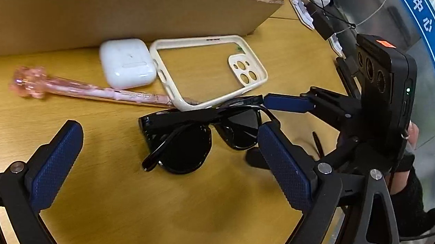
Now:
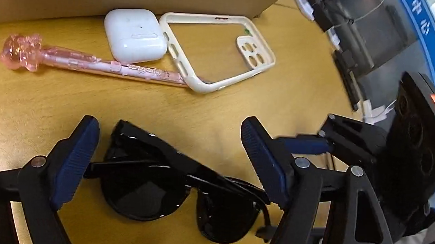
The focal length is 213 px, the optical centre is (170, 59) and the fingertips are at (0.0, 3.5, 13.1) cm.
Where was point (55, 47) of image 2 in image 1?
[56, 78]
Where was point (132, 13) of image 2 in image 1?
[124, 43]
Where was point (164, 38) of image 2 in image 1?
[153, 64]
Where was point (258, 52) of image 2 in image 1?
[250, 69]
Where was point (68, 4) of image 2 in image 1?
[67, 39]
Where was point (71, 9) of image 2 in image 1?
[69, 42]
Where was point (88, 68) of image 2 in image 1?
[85, 94]
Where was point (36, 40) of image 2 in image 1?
[40, 72]
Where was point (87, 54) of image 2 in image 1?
[84, 83]
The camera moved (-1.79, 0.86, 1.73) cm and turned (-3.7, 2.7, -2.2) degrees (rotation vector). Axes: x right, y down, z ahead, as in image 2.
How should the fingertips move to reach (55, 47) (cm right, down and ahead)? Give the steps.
Same point in image 1: (56, 78)
Lens distortion: too large to triangulate
Estimated depth ≈ 12.2 cm
Right of the camera ≈ -7.4 cm
Down from the camera ≈ -0.8 cm
Offset = (right, down, depth) - fingertips = (-7.4, -0.8, 12.2) - (0.0, 3.5, 13.1) = (-7.4, -4.3, -0.9) cm
Would the fingertips close on that exact spot? no
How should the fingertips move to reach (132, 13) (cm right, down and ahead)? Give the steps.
Same point in image 1: (124, 43)
Lens distortion: small
With the camera's turn undone = (124, 43) rotated by (3.7, -2.7, 2.2) degrees = (114, 27)
Shift in x = 114 - 132 = -18 px
Pixels from centre = 114 - 170 = -56 px
Depth = (focal length · move right - pixels from centre · move ahead) / shift = (213 · (-1.79) - (-56) · 1.73) / (-18) = (-381.27 - (-96.88)) / (-18) = -284.39 / (-18) = 15.8 cm
Right of the camera = (x - centre x) · depth / focal length = (132 - 170) · 15.8 / 213 = -2.8 cm
Down from the camera = (y - centre y) · depth / focal length = (13 - 59) · 15.8 / 213 = -3.4 cm
Offset = (right, down, depth) - fingertips = (-2.8, -3.4, 15.8) - (0.0, 3.5, 13.1) = (-2.8, -6.9, 2.7) cm
Would the fingertips close on that exact spot? no
